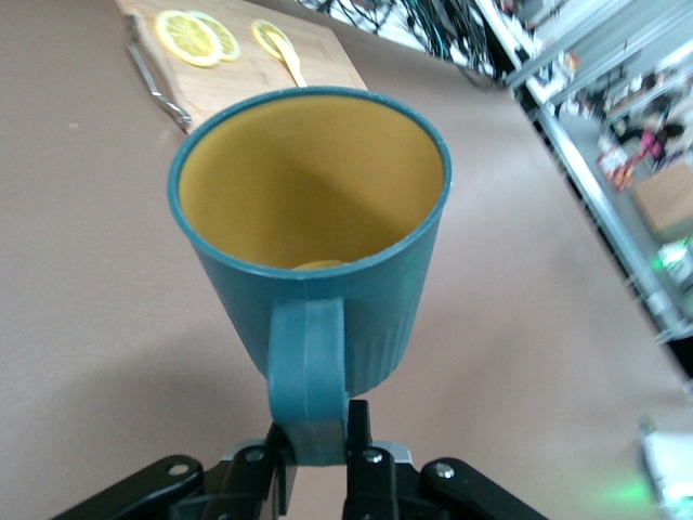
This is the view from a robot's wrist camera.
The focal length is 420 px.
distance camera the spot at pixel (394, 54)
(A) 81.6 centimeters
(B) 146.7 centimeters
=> (A)
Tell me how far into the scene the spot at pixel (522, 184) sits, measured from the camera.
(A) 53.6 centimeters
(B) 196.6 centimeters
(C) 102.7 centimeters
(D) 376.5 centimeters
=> (C)
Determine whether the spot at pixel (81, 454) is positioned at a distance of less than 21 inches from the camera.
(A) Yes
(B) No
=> (A)
